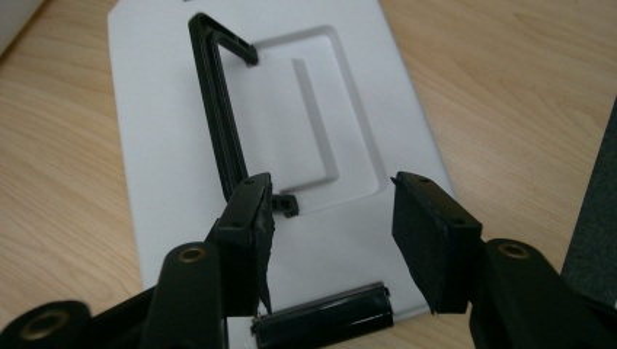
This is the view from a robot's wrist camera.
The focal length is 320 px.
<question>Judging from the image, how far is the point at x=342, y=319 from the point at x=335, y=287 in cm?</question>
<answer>1.6</answer>
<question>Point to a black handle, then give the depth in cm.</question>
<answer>x=220, y=109, 14.7 centimetres</answer>
